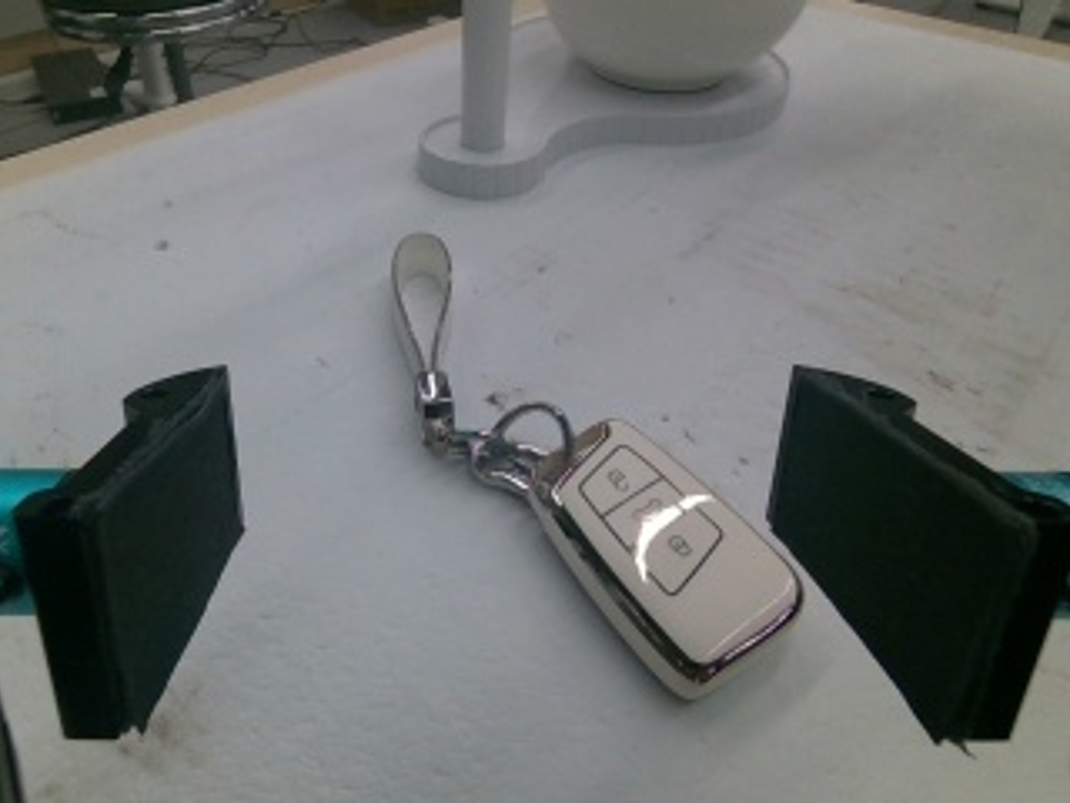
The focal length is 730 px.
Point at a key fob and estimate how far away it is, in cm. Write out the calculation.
Location: (690, 583)
Edges: (570, 453), (752, 653)
Apparent size = sqrt((752 - 570)^2 + (653 - 453)^2) = 270 px
Actual size: about 6.0 cm
Depth = focal length * actual size / apparent size = 730 * 6.0 / 270 = 16.2 cm
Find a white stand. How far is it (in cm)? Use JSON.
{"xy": [576, 112], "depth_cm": 35.0}
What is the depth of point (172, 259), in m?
0.28
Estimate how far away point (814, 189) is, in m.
0.33
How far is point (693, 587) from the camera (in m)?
0.16
